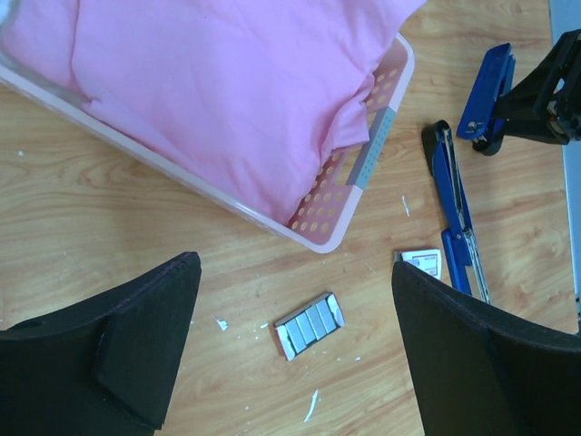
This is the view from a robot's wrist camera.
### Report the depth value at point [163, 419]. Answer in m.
0.114 m

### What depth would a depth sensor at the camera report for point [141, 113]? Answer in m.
0.235 m

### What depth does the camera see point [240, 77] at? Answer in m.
0.274 m

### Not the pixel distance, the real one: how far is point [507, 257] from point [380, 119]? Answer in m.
0.363 m

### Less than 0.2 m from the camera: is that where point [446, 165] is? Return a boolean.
False

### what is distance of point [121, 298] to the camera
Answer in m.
0.093 m

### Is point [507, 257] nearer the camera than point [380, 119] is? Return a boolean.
False

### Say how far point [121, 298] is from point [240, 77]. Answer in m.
0.224 m

